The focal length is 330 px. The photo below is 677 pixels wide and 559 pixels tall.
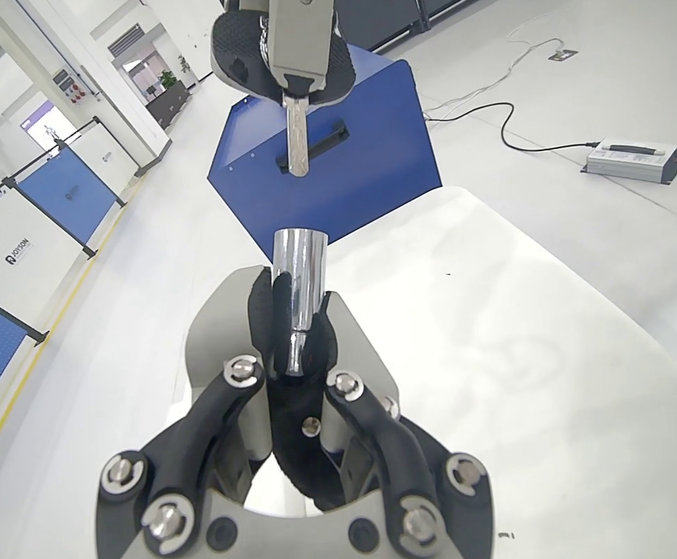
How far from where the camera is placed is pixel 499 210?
4.826 ft

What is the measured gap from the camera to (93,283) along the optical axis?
10.146 feet

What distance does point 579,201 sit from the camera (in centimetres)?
132.2

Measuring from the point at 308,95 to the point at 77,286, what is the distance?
4251mm

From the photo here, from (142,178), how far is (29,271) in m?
3.14

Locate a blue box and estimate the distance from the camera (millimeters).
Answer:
(329, 158), 639 millimeters

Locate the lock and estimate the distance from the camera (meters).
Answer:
[300, 274], 0.115 meters

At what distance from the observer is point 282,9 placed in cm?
11.3

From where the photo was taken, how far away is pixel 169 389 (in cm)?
150.1

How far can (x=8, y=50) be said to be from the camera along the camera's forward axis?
148.63 inches

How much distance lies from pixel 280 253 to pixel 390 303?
40.1cm

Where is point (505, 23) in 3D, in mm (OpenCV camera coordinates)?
(1386, -2121, 2902)

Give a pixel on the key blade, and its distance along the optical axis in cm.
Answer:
(296, 139), 13.3 cm

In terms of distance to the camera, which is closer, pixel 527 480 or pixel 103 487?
pixel 103 487

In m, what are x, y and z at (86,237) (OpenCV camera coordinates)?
(-3.196, -0.558, 3.856)

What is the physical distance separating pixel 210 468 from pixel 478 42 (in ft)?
11.83

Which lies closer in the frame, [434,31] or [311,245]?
[311,245]

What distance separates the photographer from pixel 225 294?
102mm

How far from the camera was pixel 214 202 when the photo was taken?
2983 millimetres

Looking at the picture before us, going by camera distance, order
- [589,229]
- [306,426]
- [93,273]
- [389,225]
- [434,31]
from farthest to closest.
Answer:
[434,31]
[93,273]
[589,229]
[389,225]
[306,426]
